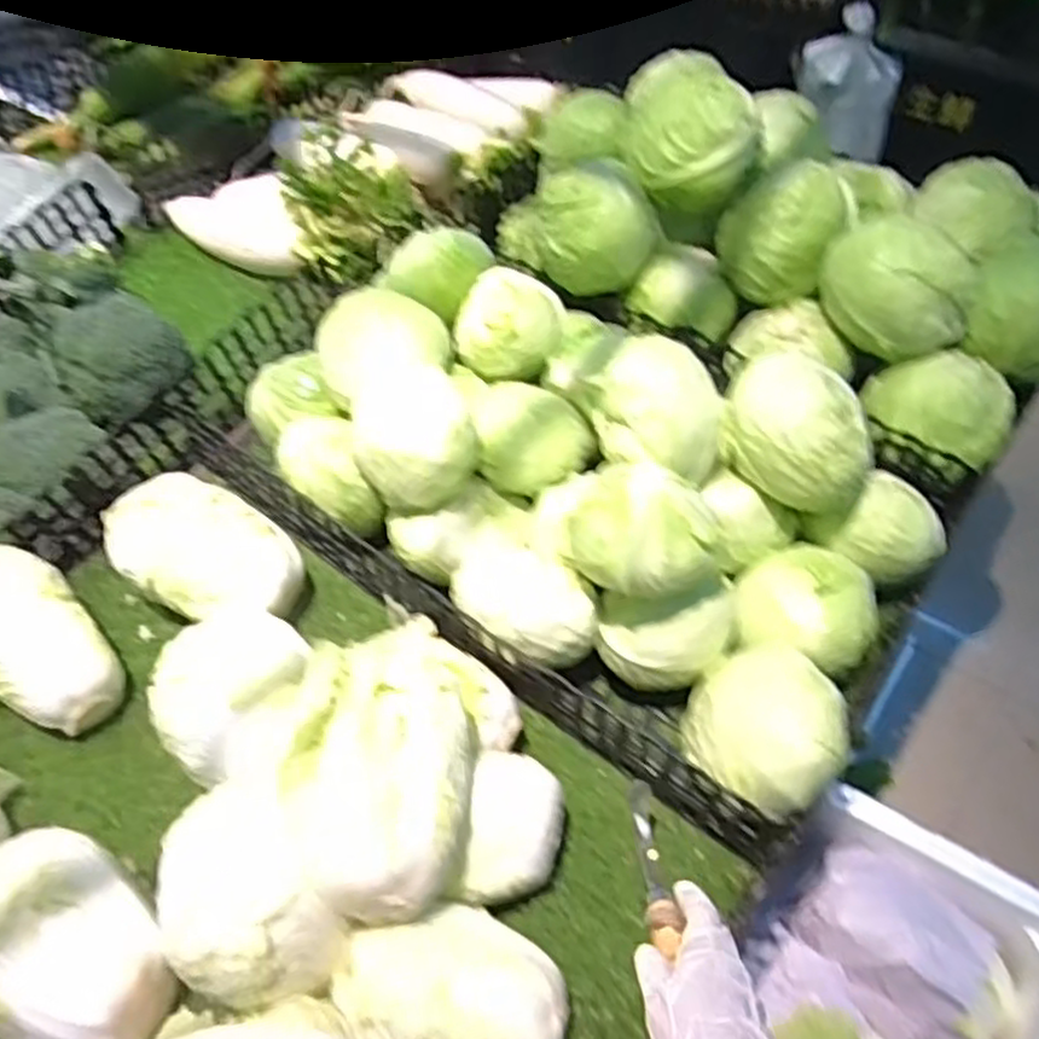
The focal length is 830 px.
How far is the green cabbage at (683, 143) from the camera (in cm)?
91.0
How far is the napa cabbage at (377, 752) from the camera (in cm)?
60.2
